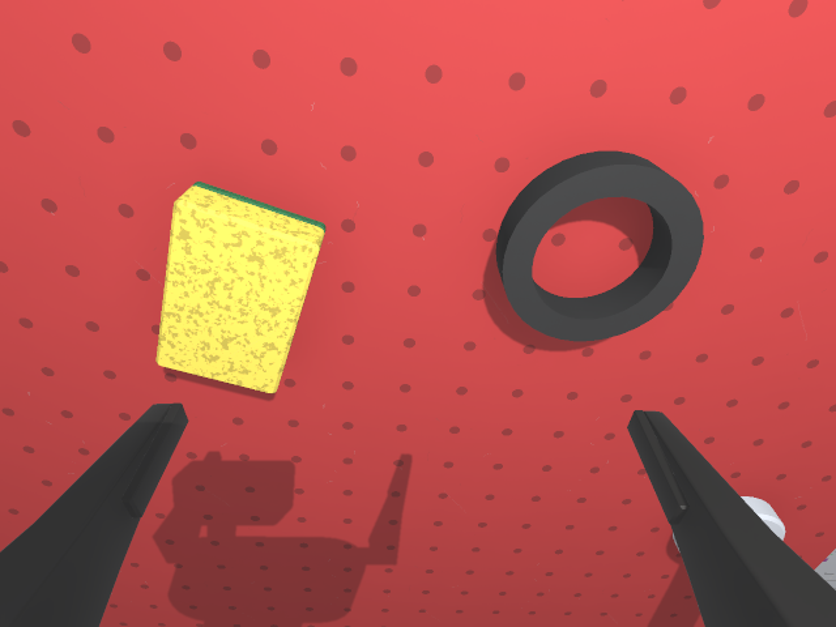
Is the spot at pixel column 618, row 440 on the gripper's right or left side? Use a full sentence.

The side of the gripper that the spot at pixel column 618, row 440 is on is the right.

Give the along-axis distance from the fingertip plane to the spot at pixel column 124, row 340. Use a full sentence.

The forward offset of the spot at pixel column 124, row 340 from the gripper's fingertips along the approach axis is 16.8 centimetres.

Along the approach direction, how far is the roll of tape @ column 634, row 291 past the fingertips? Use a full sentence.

In the gripper's forward direction, the gap from the tips to the roll of tape @ column 634, row 291 measures 16.3 centimetres.

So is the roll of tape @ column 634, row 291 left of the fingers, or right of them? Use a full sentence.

To center on the roll of tape @ column 634, row 291, the arm must translate right.

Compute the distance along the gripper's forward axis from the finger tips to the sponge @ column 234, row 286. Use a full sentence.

Ignoring sideways offset, the sponge @ column 234, row 286 is ahead of the fingertips along the approach axis by 14.3 centimetres.

